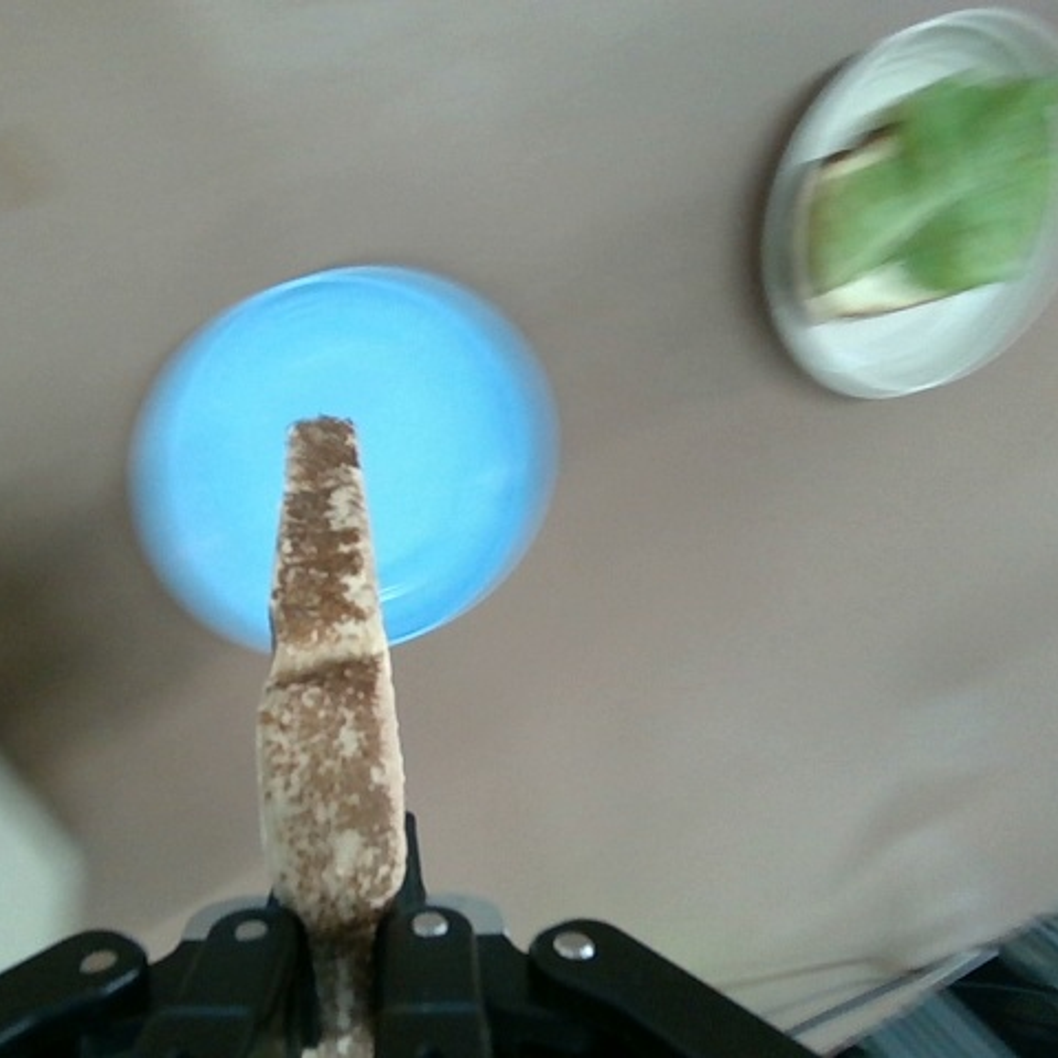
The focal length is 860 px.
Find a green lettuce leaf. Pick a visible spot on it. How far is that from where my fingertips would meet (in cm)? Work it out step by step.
Where the fingertips would meet: at (358, 861), depth ≈ 16.4 cm
Green lettuce leaf: at (946, 199), depth ≈ 44.6 cm
Ahead = object depth − fingertip depth = 44.6 − 16.4 = 28.2 cm
Right of the fingertips ≈ 29.2 cm
Down from the fingertips ≈ -24.1 cm
Straight-line distance = √(ahead² + right² + down²) = √(28.2² + 29.2² + (-24.1)²) = 47.2 cm
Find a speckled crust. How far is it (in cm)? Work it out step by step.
Location: (329, 743)
Edge pixels: (259, 741), (398, 734)
Size in the image = √((398 − 259)² + (741 − 734)²) = 139 px
Actual size ≈ 2.1 cm
Depth = focal length × actual size / size in the image = 860 × 2.1 / 139 = 13.0 cm
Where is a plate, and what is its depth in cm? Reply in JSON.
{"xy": [922, 347], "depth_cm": 52.1}
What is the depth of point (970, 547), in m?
0.608
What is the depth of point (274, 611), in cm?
13.6
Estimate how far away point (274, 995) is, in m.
0.103
